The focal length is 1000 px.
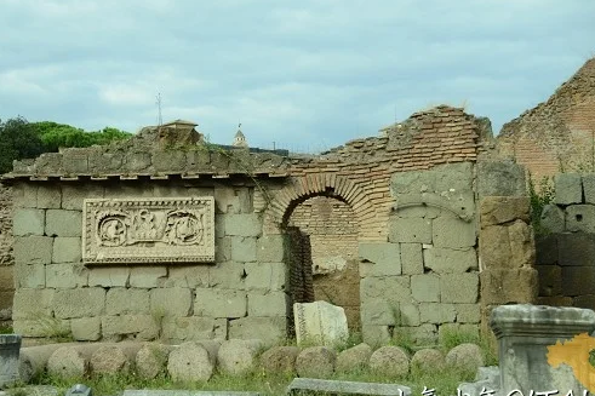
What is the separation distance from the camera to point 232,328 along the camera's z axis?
14.1 metres

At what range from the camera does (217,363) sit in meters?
12.0

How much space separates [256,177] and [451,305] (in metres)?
3.27

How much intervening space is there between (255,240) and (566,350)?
795 centimetres

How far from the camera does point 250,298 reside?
14.1 m

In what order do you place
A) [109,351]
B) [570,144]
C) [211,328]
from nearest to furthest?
1. [109,351]
2. [211,328]
3. [570,144]

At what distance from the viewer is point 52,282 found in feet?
47.4

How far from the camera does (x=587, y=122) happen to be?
23.2 meters

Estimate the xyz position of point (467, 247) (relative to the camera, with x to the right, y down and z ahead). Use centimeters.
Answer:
(229, 67, 1360)

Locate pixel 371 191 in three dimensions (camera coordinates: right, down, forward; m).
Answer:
(1.04, -0.09, 14.13)

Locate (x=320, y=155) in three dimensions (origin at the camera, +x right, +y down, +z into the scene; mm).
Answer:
(336, -620, 14684)

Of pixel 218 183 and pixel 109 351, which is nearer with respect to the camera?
pixel 109 351

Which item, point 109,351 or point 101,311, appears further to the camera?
point 101,311

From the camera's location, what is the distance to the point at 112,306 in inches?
565

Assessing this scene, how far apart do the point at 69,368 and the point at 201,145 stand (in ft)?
13.9

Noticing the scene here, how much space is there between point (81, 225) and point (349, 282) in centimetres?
687

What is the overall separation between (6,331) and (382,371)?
9220 millimetres

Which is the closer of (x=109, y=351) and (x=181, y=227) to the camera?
(x=109, y=351)

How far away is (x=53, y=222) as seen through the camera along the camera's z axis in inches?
574

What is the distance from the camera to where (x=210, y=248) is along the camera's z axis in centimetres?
1421

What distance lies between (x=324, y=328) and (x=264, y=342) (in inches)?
35.5

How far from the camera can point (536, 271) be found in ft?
40.4

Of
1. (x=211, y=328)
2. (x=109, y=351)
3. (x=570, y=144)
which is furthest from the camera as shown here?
(x=570, y=144)
